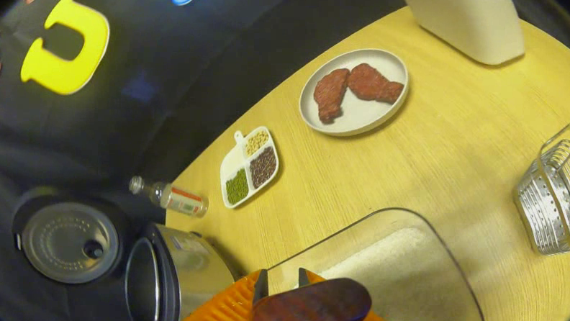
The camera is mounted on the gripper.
Prompt: Could you estimate how far the spot at <427, 184> is from the camera?
Response: 24.4 cm.

Prompt: please estimate depth for the spot at <294, 171>
Response: 40.5 cm.

Prompt: How much distance separates the camera from the spot at <242, 91>?
Response: 59.8 cm.

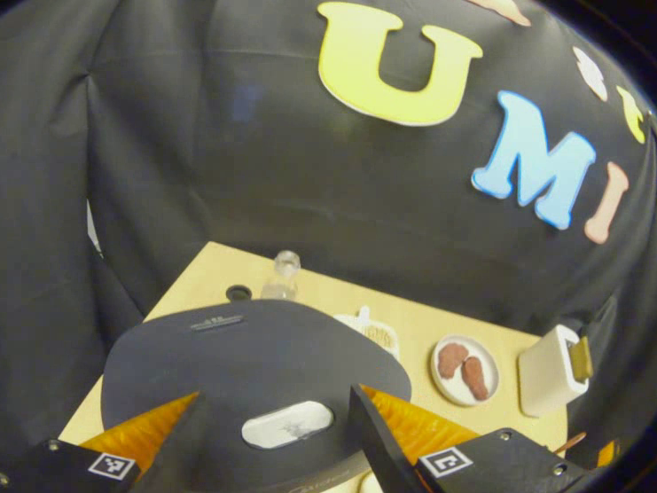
Prompt: Could you estimate how far the spot at <412, 324> is from the camera?
Response: 68.8 cm.

Prompt: please estimate depth for the spot at <394, 241>
Response: 71.1 cm.

Prompt: How much distance separates the camera from the spot at <218, 80>?
Response: 50.8 cm.

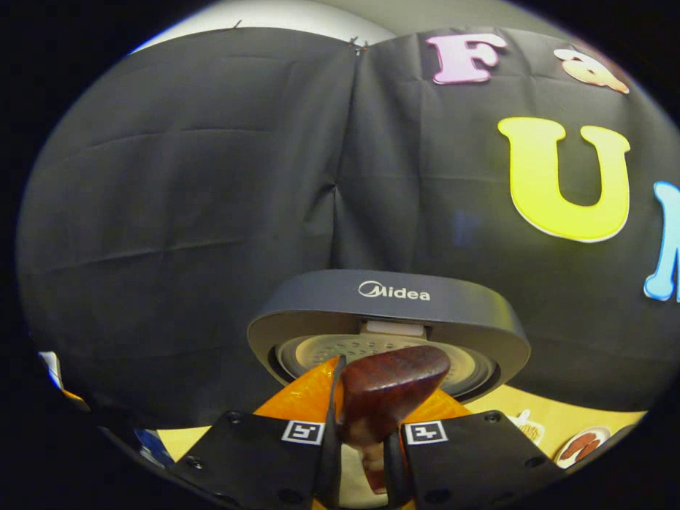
Prompt: Could you estimate how far the spot at <484, 189> is from the camera?
Response: 45.6 cm.

Prompt: please estimate depth for the spot at <239, 243>
Response: 80.2 cm.

Prompt: How much distance separates the camera from the spot at <437, 202>?
Response: 56.3 cm.

